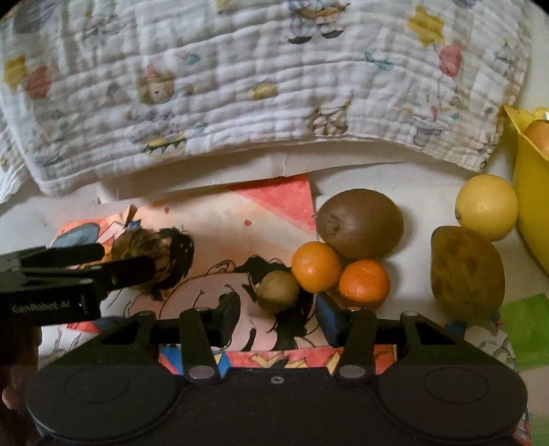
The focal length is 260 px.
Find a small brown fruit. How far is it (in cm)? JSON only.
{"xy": [277, 292], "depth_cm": 15.7}
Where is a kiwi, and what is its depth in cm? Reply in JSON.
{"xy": [360, 223], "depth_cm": 15.8}
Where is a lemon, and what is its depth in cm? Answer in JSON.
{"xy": [486, 206], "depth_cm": 14.9}
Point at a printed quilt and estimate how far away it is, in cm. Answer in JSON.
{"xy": [240, 86], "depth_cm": 15.4}
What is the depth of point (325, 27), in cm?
12.2
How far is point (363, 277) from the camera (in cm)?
15.0
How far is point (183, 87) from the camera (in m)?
0.150
